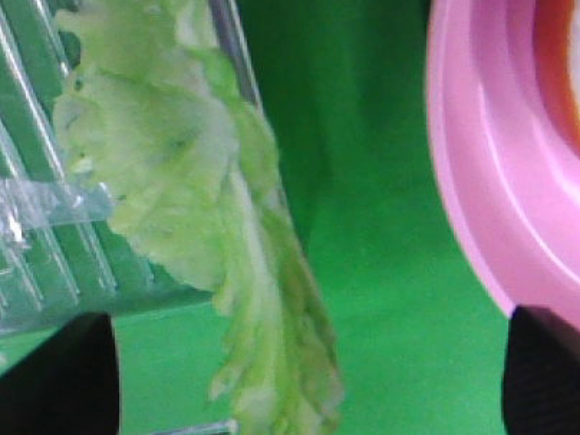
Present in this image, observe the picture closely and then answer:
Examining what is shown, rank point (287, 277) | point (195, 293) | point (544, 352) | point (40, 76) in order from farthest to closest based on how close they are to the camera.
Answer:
point (195, 293), point (40, 76), point (287, 277), point (544, 352)

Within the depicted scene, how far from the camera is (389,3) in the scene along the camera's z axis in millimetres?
162

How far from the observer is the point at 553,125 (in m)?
0.168

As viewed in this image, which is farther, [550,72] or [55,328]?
[55,328]

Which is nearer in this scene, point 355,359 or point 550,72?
point 550,72

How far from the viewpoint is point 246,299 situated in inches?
6.85

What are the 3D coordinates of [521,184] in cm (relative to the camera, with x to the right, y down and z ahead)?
(5.6, -0.8, 17.1)

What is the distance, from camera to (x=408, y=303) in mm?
206

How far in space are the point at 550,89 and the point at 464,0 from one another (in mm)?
34

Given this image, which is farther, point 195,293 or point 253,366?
point 195,293

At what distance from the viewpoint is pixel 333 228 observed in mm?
194

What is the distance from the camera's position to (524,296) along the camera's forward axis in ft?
0.562

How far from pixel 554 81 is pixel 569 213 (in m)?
0.039

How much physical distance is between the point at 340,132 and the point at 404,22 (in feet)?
0.104

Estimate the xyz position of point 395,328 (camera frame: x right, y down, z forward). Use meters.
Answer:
(0.031, 0.033, 0.211)

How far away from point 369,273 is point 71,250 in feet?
0.273

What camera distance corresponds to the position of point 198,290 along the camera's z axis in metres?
0.204

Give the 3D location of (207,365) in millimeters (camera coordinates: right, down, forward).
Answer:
(-25, 45, 220)

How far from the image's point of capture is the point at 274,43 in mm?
168

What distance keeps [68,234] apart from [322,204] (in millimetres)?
70

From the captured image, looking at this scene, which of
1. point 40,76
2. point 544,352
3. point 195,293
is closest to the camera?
point 544,352

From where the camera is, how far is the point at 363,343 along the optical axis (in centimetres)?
21.4

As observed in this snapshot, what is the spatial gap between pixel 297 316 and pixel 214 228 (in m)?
0.041
